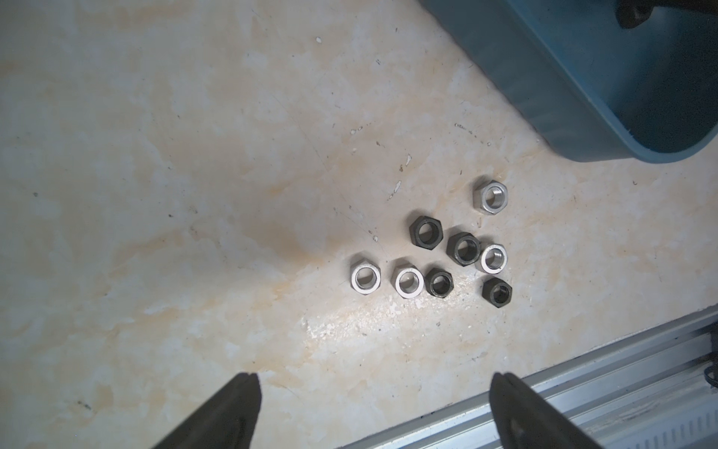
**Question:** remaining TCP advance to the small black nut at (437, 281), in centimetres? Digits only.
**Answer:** 11.2

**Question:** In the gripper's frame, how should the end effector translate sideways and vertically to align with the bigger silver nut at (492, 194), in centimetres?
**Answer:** right: 10.5, up: 2.4

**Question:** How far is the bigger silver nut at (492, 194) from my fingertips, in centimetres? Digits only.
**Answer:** 17.8

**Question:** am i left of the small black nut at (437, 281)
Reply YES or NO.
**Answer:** YES

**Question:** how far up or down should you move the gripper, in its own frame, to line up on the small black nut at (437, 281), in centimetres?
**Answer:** down: 3.9

